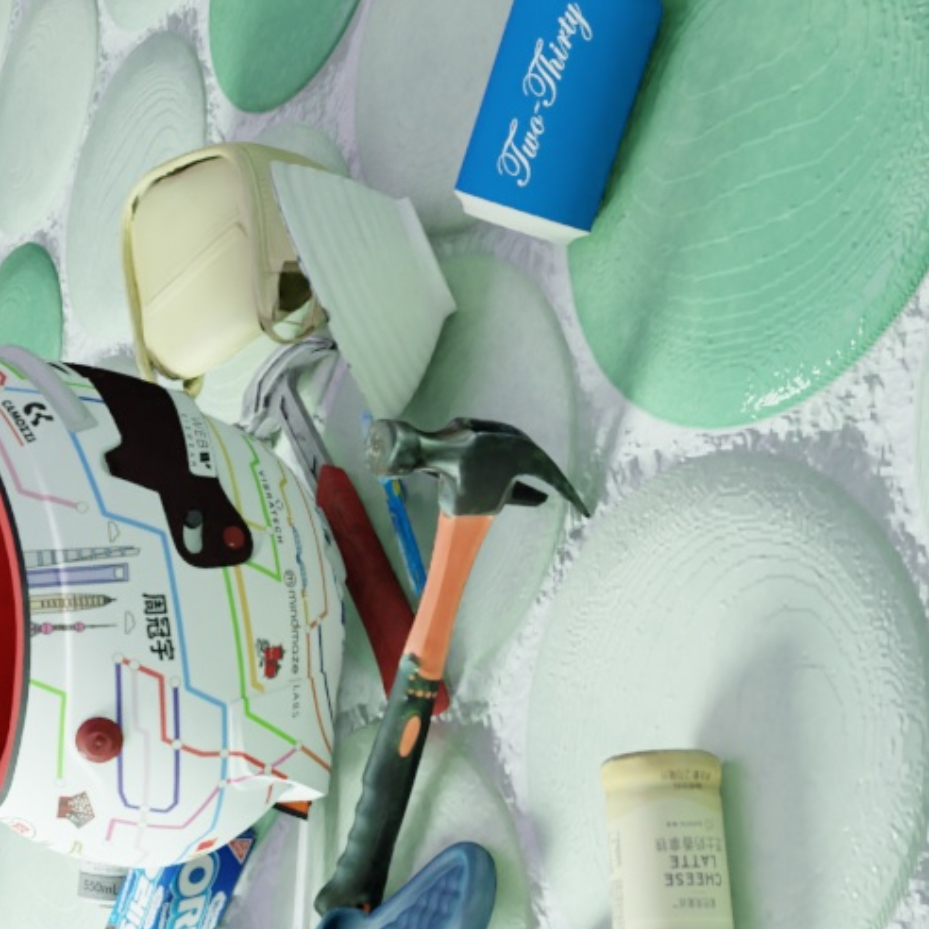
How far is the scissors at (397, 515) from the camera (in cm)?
102.9
